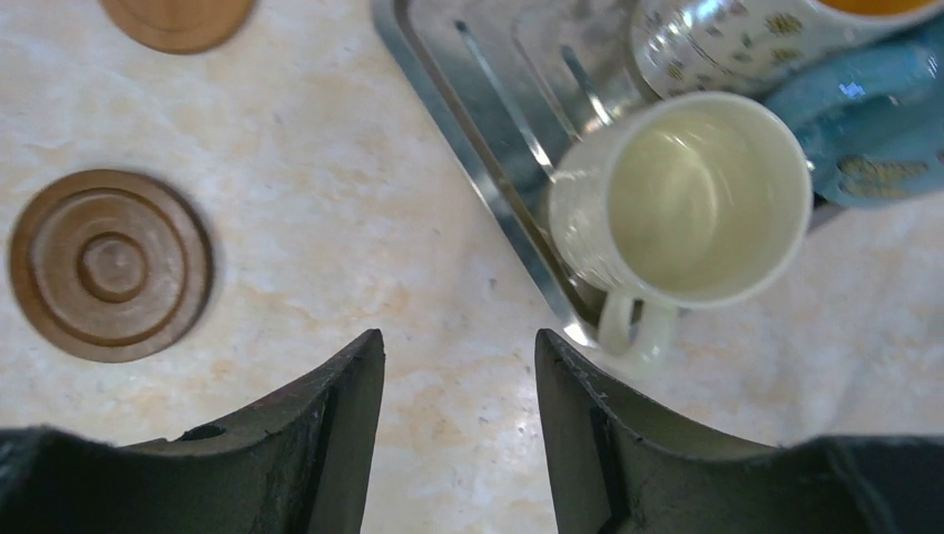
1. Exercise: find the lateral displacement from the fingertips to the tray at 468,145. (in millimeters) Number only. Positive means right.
2
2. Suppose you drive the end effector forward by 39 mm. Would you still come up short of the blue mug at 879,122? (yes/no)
yes
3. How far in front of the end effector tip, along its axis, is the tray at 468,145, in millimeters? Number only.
154
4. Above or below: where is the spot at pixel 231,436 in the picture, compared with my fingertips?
below
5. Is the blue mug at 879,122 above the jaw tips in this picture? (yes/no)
yes
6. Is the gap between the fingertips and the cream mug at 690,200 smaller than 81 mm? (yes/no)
no
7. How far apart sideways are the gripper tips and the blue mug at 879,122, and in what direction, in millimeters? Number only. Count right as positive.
175
